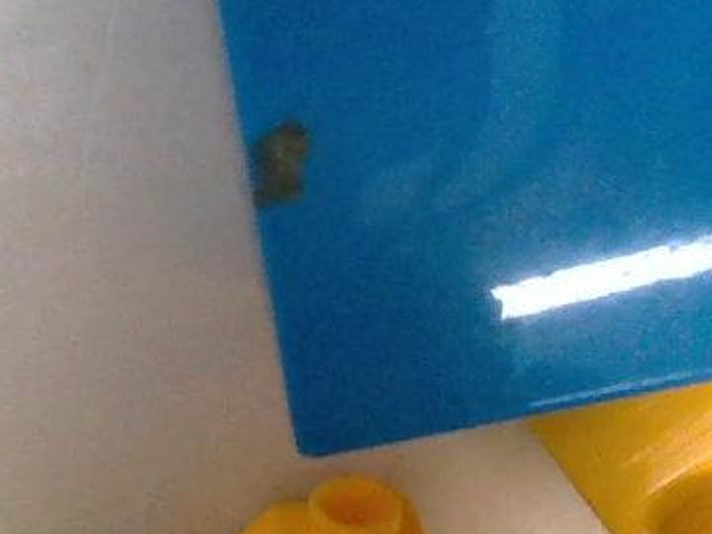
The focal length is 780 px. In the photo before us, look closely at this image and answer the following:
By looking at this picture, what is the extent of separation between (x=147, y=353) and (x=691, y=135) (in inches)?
2.06

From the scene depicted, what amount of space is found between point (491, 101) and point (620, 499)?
0.04 meters

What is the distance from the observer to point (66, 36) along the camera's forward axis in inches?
2.54

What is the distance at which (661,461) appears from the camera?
0.07 metres

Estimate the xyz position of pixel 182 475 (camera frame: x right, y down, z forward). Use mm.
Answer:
(-19, 23, 82)

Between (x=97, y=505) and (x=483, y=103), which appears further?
(x=97, y=505)

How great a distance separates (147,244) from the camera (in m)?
0.07

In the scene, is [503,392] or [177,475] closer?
[503,392]

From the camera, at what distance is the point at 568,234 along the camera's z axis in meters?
0.04

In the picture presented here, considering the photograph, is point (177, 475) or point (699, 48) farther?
point (177, 475)

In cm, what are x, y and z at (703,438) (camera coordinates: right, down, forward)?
(2.9, 1.5, 6.8)

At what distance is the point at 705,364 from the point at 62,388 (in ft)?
0.19

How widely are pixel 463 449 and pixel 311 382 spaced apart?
4.7 cm

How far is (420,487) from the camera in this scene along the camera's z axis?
88 mm

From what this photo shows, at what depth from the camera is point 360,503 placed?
8.2cm

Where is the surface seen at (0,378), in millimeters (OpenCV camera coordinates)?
(-35, 11, 74)

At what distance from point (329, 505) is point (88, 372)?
2.9 cm

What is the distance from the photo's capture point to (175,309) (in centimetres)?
7.5

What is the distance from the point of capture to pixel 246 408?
0.263 feet

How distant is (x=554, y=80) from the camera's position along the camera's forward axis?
4.2 cm
